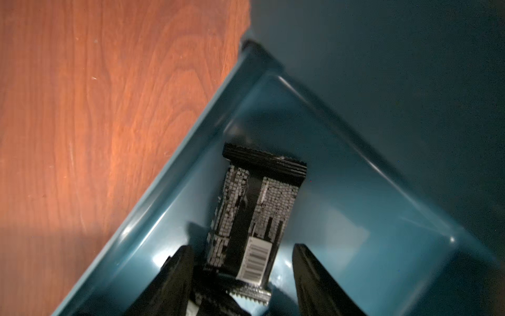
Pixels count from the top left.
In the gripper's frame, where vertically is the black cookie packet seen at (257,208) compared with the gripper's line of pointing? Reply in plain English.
Should be 0.5 inches up.

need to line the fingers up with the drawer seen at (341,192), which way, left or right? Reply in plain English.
Right!

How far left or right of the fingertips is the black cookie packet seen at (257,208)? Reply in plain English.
It comes to 0.2 inches to the right.

